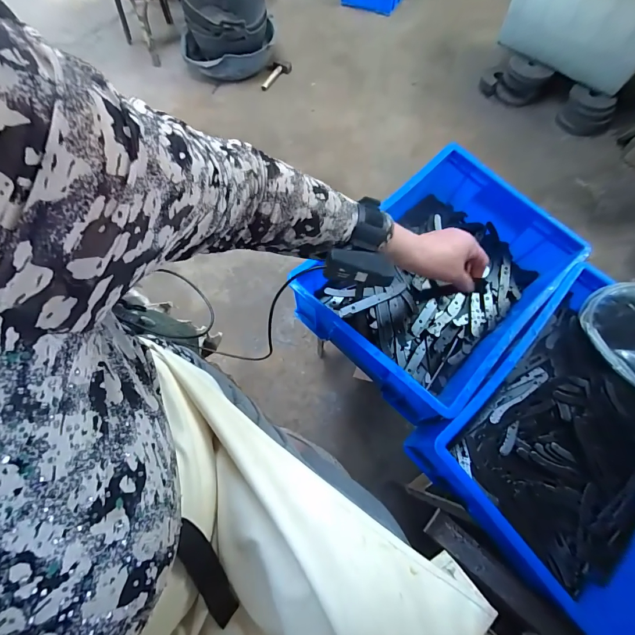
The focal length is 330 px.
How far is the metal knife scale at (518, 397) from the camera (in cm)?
52.2
